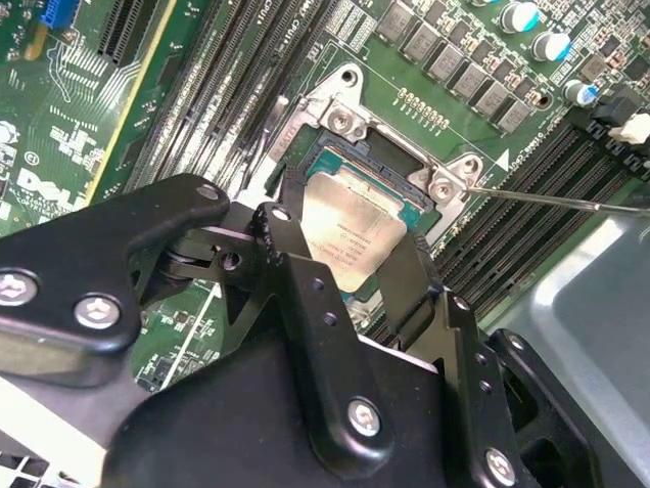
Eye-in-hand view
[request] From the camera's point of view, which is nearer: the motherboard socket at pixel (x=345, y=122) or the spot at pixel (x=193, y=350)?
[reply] Closer: the motherboard socket at pixel (x=345, y=122)
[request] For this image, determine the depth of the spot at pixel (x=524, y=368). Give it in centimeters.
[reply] The spot at pixel (x=524, y=368) sits about 11.0 cm away.
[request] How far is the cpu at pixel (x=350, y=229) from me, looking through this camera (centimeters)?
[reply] 15.1 cm or so.
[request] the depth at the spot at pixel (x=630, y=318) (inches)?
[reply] That's 5.7 in.
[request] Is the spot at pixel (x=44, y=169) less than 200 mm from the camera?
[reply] yes
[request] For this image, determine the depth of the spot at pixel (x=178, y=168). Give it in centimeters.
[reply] Somewhere near 15.1 cm.
